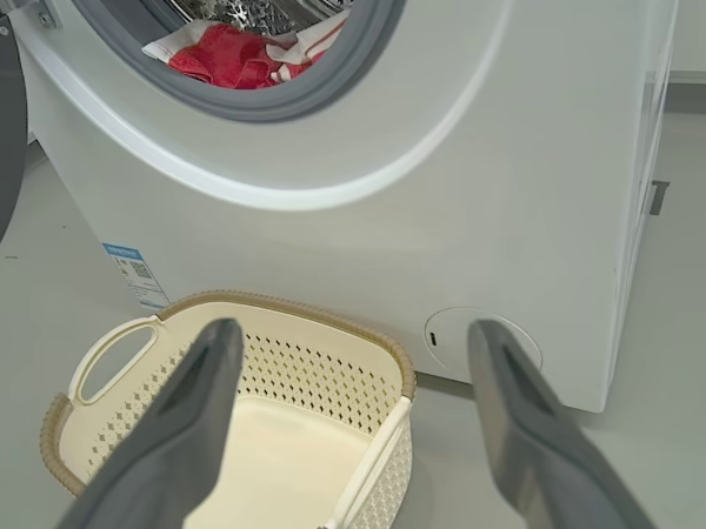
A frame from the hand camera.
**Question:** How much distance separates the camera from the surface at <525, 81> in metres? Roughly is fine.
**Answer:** 0.37 metres

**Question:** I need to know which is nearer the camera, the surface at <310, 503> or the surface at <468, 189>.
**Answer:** The surface at <468, 189>

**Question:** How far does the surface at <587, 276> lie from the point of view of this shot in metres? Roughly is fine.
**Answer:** 0.44 metres

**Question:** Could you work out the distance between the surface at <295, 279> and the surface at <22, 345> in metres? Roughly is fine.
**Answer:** 0.49 metres

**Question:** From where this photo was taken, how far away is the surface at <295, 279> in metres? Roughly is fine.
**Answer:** 0.58 metres

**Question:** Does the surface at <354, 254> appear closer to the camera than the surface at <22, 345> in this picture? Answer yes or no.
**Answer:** Yes

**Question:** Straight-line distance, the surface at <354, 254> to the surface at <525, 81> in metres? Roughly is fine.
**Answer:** 0.21 metres

